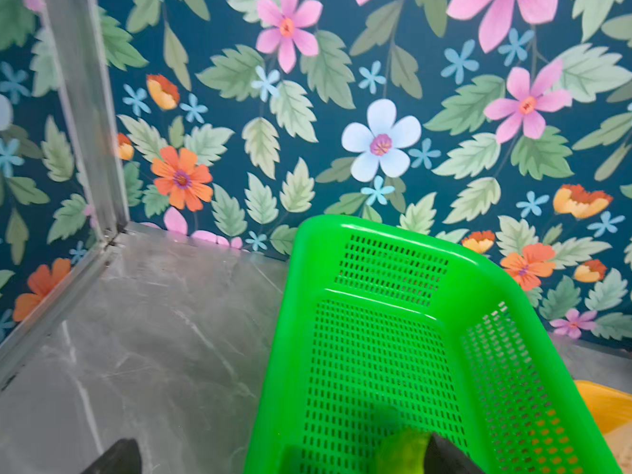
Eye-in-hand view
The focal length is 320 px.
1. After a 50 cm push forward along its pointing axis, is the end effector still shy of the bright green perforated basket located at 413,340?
no
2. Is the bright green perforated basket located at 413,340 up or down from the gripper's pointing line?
down
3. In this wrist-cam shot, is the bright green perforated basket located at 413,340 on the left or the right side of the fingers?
right
